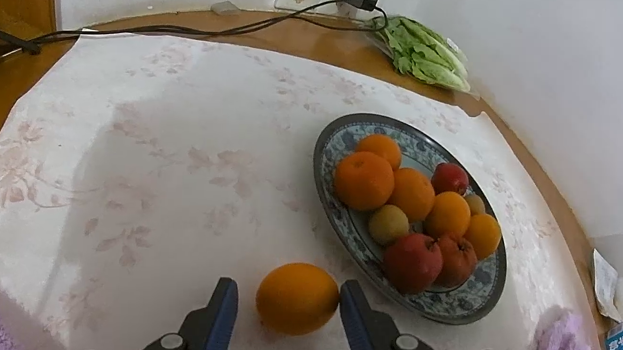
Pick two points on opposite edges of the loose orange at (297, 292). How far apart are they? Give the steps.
Real size: about 3.0 cm
Opposite edges: (297, 262), (297, 336)
Size in the image = 336 - 262 = 74 px
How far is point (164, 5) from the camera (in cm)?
29.5
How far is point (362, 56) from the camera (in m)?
0.377
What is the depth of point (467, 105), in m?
0.436
